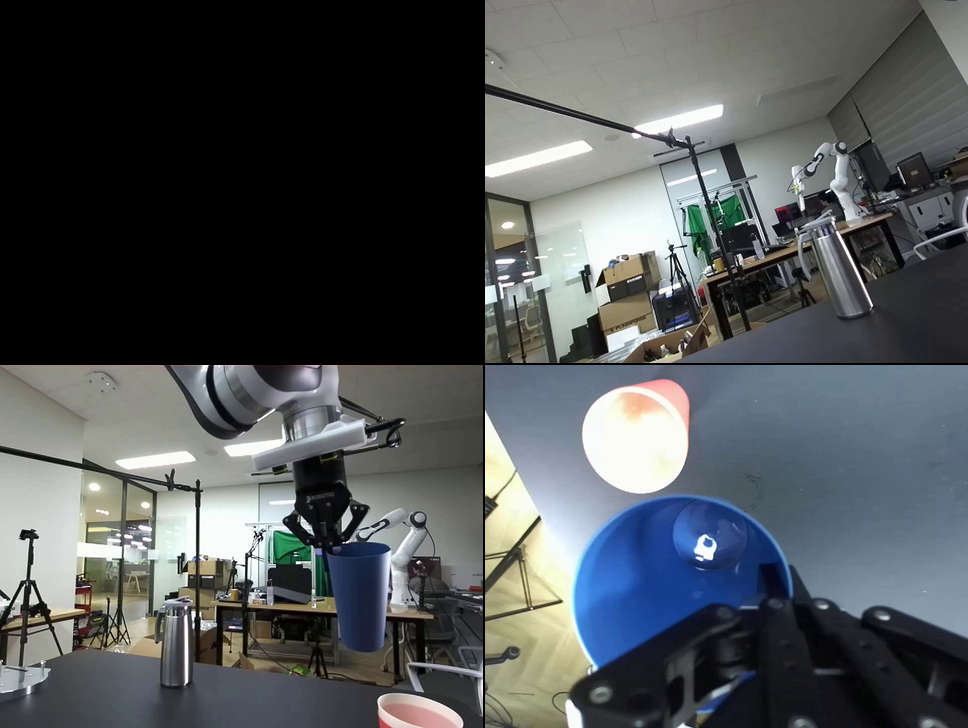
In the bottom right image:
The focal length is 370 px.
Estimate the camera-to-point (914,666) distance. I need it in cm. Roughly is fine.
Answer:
11 cm.
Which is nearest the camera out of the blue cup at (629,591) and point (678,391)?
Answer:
The blue cup at (629,591).
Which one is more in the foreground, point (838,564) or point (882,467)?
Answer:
Point (882,467).
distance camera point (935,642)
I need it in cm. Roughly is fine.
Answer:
11 cm.
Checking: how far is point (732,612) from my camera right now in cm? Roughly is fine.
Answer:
12 cm.
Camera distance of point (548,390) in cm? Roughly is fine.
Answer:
45 cm.
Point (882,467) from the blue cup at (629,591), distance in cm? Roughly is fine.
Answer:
41 cm.
